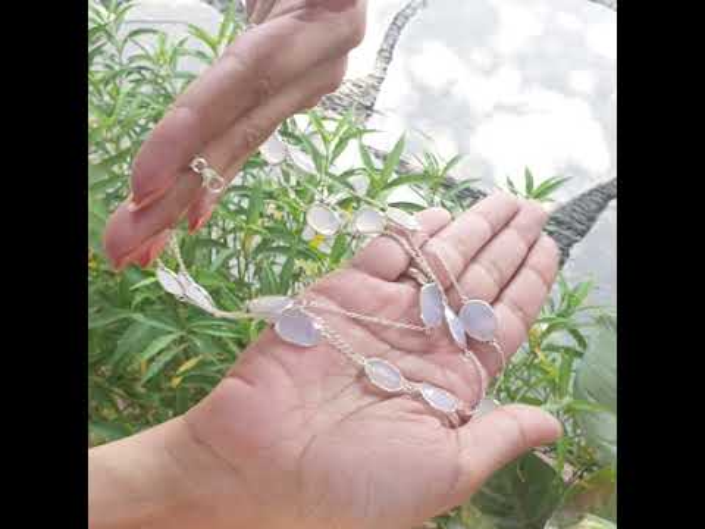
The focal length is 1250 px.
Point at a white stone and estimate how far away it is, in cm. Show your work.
Pixel: (439, 398)
Opposite edges: (420, 387), (457, 409)
Apparent span = sqrt((457 - 420)^2 + (409 - 387)^2) = 43 px
Real span ≈ 1.8 cm
Depth = focal length * real span / apparent span = 1250 * 1.8 / 43 = 52.3 cm
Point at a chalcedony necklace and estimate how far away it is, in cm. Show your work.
Pixel: (315, 332)
Opposite edges: (159, 265), (476, 406)
Apparent span = sqrt((476 - 159)^2 + (406 - 265)^2) = 347 px
Real span ≈ 14.2 cm
Depth = focal length * real span / apparent span = 1250 * 14.2 / 347 = 51.2 cm
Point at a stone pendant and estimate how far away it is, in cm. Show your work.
Pixel: (297, 328)
Opposite edges: (278, 318), (319, 340)
Apparent span = sqrt((319 - 278)^2 + (340 - 318)^2) = 47 px
Real span ≈ 1.9 cm
Depth = focal length * real span / apparent span = 1250 * 1.9 / 47 = 50.5 cm
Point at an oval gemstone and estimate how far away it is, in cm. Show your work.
Pixel: (269, 306)
Opposite edges: (247, 310), (291, 301)
Apparent span = sqrt((291 - 247)^2 + (310 - 301)^2) = 45 px
Real span ≈ 1.9 cm
Depth = focal length * real span / apparent span = 1250 * 1.9 / 45 = 52.8 cm
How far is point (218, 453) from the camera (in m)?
0.487
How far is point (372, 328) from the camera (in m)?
0.534
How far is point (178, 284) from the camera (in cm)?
50.9
